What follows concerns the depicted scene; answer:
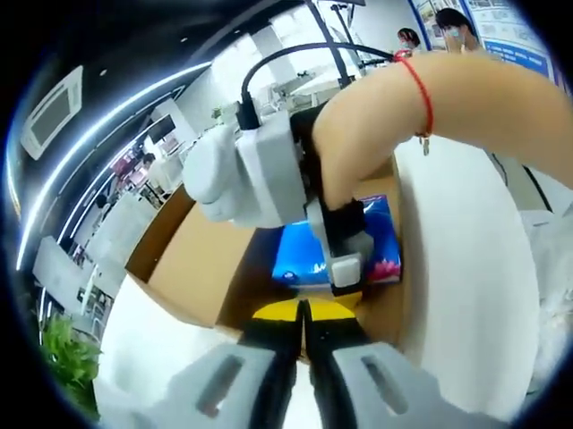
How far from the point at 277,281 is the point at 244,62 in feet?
17.013

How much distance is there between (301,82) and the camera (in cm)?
343.9

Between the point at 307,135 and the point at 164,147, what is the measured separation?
3745 millimetres

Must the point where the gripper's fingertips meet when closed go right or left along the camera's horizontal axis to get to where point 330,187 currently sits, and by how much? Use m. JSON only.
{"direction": "right", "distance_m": 0.022}

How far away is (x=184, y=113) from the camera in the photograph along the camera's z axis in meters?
4.552

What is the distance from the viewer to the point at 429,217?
0.702 ft

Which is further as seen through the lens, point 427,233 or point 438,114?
point 427,233

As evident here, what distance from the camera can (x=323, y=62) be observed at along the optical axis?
3.013 meters

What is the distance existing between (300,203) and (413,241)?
6.71 inches

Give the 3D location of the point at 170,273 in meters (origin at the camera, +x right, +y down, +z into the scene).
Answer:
(-0.164, 0.071, 0.189)

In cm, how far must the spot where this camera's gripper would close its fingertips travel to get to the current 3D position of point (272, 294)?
9.7

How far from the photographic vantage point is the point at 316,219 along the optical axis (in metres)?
0.121

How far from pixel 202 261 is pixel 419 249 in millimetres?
257

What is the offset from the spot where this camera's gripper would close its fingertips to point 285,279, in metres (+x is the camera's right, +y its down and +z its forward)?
(-0.013, 0.016, 0.067)

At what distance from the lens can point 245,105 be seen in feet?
0.350

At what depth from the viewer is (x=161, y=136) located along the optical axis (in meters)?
2.458

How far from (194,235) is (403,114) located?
256 millimetres

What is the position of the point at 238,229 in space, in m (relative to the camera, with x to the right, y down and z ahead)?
(-0.071, 0.014, 0.210)

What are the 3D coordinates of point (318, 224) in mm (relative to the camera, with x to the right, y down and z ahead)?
(12, 5, 123)

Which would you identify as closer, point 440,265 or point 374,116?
point 374,116

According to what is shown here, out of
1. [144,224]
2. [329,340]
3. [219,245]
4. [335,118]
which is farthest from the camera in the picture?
[144,224]

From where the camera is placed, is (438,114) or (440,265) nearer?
(438,114)

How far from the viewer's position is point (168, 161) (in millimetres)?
2004

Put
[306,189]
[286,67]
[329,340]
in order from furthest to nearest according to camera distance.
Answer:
[286,67]
[306,189]
[329,340]

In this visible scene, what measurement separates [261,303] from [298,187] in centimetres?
14.5

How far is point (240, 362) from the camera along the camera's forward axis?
1.88 inches

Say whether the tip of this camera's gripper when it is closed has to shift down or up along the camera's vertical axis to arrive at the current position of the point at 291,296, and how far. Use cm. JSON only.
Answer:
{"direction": "down", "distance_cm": 4.2}
